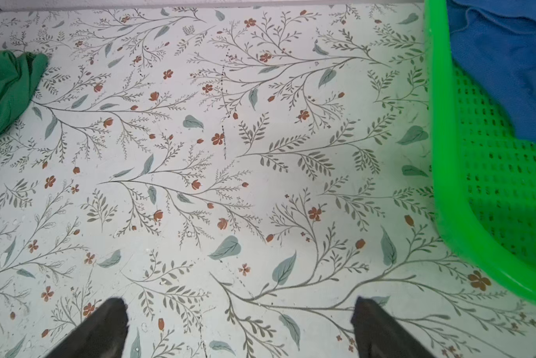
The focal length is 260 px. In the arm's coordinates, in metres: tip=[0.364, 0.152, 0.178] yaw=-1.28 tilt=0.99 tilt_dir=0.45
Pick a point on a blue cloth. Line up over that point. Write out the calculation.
Blue cloth: pixel (532, 0)
Where the gripper would land: (279, 316)
Gap right in the image ~ 0.272 m
Gap up in the image ~ 0.254 m
Image right, in the arm's axes = (cos(yaw), sin(yaw)) = (cos(-1.28), sin(-1.28)) = (0.287, -0.958)
Image up, in the arm's axes = (-sin(yaw), cos(yaw)) = (0.958, 0.287)
Move = gap right * image right + gap up * image up = 0.272 * (0.287, -0.958) + 0.254 * (0.958, 0.287) = (0.321, -0.188) m
New position = tip + move = (0.364, 0.152) + (0.321, -0.188) = (0.685, -0.036) m
Length of the move = sqrt(0.321**2 + (-0.188)**2) = 0.372 m
Already lined up (within 0.02 m)? 0.372 >= 0.02, so no
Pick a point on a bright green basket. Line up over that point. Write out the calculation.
Bright green basket: pixel (527, 202)
Where the gripper would land: (279, 316)
Gap right in the image ~ 0.220 m
Gap up in the image ~ 0.080 m
Image right, in the arm's axes = (cos(yaw), sin(yaw)) = (cos(-1.28), sin(-1.28)) = (0.287, -0.958)
Image up, in the arm's axes = (-sin(yaw), cos(yaw)) = (0.958, 0.287)
Move = gap right * image right + gap up * image up = 0.220 * (0.287, -0.958) + 0.080 * (0.958, 0.287) = (0.140, -0.188) m
New position = tip + move = (0.364, 0.152) + (0.140, -0.188) = (0.504, -0.036) m
Length of the move = sqrt(0.140**2 + (-0.188)**2) = 0.234 m
Already lined up (within 0.02 m)? 0.234 >= 0.02, so no
